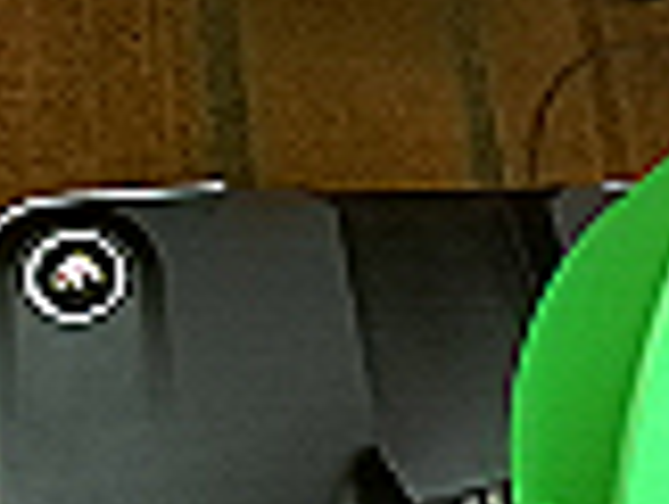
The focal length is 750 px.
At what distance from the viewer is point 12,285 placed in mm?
466

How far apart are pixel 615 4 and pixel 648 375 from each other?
1123mm

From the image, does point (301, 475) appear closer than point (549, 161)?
Yes

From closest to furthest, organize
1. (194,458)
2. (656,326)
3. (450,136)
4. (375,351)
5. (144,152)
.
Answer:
(656,326) → (194,458) → (375,351) → (144,152) → (450,136)

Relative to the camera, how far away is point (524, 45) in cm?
101.1

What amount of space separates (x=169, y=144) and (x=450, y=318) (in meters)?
0.377

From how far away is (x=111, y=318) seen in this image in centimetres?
48.1

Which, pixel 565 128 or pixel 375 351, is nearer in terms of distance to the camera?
pixel 375 351

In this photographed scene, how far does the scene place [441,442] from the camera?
1.782 ft

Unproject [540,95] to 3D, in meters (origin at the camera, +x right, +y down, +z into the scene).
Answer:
(0.285, -0.217, 1.003)

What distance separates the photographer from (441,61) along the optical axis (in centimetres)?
95.3

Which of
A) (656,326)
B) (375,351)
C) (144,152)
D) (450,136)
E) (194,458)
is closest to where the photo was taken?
(656,326)

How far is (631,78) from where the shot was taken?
107.4 centimetres

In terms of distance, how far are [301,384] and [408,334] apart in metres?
0.108

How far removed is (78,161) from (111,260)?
32.0 cm

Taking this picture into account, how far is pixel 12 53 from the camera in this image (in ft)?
2.531

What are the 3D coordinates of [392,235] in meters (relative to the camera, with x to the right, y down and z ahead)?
(0.048, -0.014, 0.610)

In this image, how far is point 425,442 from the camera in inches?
21.29

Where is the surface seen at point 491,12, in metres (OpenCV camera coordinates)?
(0.215, -0.329, 0.999)

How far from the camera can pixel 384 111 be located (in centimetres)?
90.8

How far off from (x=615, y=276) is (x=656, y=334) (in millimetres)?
23

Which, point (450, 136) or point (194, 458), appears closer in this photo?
point (194, 458)

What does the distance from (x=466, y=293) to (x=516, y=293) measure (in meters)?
0.047
